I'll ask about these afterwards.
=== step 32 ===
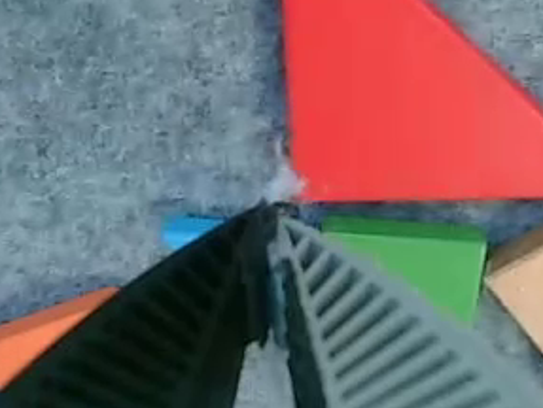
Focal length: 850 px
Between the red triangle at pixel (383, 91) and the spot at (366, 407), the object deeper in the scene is the red triangle at pixel (383, 91).
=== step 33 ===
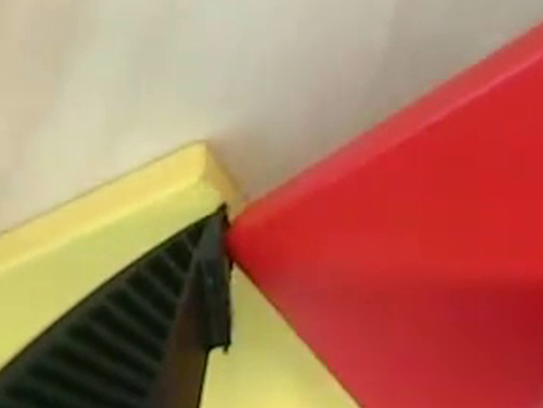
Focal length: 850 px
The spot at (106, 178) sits 13cm from the camera.
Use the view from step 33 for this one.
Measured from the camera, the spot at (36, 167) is 12cm away.
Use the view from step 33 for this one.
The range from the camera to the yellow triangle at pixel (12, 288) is 13cm.
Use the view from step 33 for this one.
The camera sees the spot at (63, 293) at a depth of 13cm.
